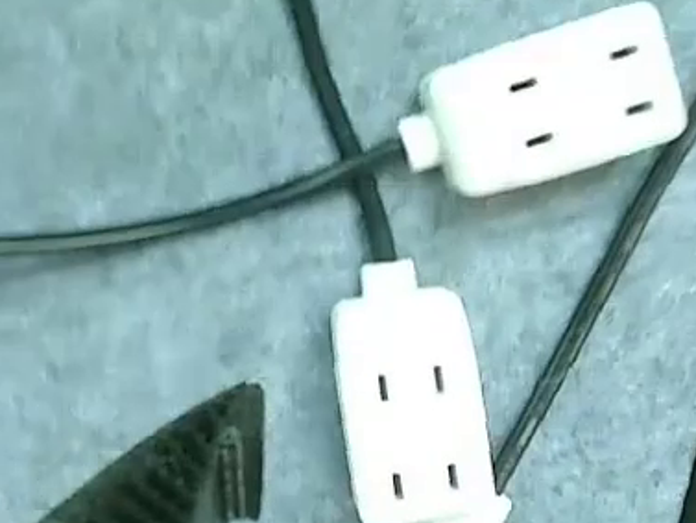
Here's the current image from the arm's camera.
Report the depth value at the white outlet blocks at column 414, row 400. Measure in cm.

18.6 centimeters

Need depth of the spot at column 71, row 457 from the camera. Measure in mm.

203 millimeters

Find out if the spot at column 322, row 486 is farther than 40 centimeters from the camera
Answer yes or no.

no

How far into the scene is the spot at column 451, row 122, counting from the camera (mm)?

187 millimeters

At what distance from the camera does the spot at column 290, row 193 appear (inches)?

7.9 inches

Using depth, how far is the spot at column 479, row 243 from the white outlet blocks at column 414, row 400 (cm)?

4.6 centimeters

